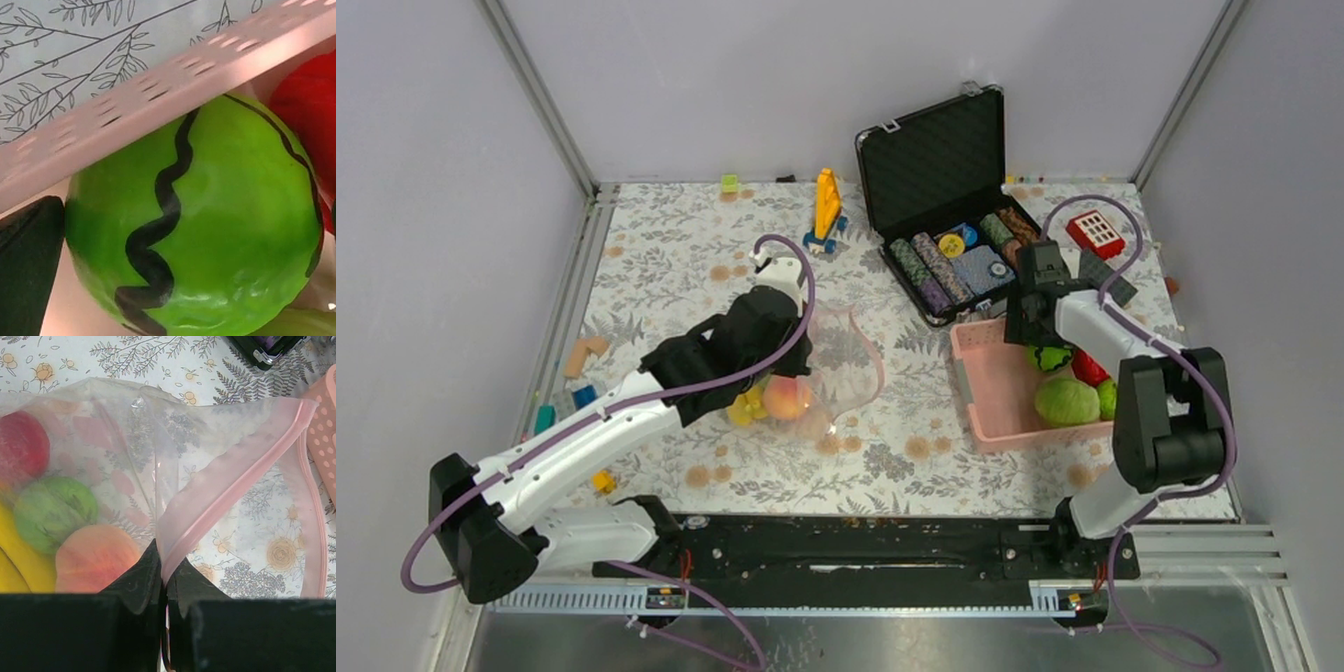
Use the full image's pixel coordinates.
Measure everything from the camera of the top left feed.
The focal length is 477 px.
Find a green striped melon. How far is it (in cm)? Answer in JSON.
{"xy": [213, 218], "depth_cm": 12.1}
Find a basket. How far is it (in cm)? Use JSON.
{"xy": [224, 65], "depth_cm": 10.1}
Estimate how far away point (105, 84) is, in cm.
18.0
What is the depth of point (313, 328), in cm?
18.1
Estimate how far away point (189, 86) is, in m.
0.100
